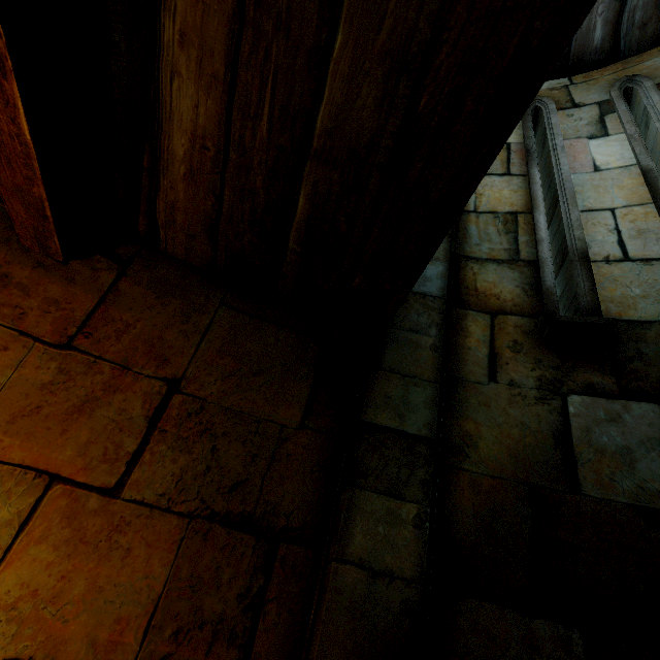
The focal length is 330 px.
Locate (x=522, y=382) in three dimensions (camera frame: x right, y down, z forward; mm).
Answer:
(1338, 362, 2295)

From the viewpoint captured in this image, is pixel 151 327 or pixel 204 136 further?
pixel 151 327

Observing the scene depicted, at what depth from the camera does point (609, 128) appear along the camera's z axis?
3.54 meters

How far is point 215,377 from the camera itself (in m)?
2.13

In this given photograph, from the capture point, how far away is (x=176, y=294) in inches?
89.4

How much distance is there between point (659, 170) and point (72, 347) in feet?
17.3

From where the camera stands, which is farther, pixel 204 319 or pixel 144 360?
pixel 204 319

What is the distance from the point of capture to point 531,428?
2.12 m

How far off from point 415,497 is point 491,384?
3.22ft

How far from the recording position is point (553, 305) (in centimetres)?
254

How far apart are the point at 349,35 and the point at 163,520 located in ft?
7.46

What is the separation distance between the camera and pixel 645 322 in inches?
91.8

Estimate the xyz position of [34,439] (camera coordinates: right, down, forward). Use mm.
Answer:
(-1500, 558, 1676)

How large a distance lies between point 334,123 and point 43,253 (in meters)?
1.87

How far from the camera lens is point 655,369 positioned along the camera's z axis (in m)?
2.15

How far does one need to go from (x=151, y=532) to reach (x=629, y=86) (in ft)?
20.4

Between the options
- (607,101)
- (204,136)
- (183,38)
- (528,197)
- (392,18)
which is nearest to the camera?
(392,18)

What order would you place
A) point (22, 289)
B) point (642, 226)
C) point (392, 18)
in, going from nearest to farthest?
point (392, 18) → point (22, 289) → point (642, 226)

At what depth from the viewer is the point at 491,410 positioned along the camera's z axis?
222 centimetres

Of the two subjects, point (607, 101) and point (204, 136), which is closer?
point (204, 136)

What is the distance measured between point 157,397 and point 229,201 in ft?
4.00

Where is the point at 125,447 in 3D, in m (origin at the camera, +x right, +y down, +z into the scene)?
(-1.12, 0.64, 1.81)

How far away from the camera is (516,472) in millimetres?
1997
